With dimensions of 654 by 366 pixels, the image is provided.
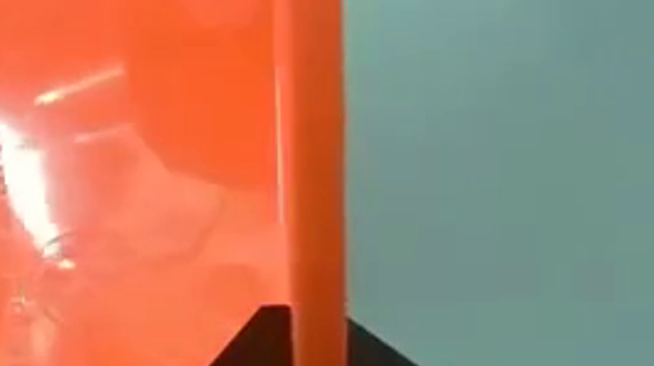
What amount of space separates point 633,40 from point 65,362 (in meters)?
0.17

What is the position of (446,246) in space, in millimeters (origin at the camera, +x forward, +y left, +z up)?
(218, -31, -17)

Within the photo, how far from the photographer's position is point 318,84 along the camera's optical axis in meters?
0.07

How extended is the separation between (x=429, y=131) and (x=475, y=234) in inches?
1.24

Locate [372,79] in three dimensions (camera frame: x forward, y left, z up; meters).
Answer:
(0.232, -0.012, 0.029)

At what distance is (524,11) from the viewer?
0.23 metres

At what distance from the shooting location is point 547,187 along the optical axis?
220 millimetres

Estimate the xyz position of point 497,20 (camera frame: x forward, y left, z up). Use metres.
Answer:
(0.234, -0.047, 0.046)

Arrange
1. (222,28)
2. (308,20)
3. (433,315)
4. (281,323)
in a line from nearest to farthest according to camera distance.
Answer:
1. (308,20)
2. (281,323)
3. (222,28)
4. (433,315)

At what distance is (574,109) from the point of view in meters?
0.23

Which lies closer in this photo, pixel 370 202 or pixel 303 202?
pixel 303 202

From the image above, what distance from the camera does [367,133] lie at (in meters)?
0.23

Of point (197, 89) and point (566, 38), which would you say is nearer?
point (197, 89)

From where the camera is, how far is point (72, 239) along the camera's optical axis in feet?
0.55

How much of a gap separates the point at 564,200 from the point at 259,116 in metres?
0.10

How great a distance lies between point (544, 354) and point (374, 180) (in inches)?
2.47

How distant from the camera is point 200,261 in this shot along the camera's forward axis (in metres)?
0.16

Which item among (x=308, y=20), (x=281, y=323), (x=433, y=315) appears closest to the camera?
(x=308, y=20)

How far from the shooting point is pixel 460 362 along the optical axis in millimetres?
209

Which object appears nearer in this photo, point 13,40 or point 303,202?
point 303,202

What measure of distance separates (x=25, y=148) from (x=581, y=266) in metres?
0.14

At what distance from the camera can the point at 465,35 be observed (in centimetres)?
23.4

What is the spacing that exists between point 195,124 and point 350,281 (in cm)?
7.8
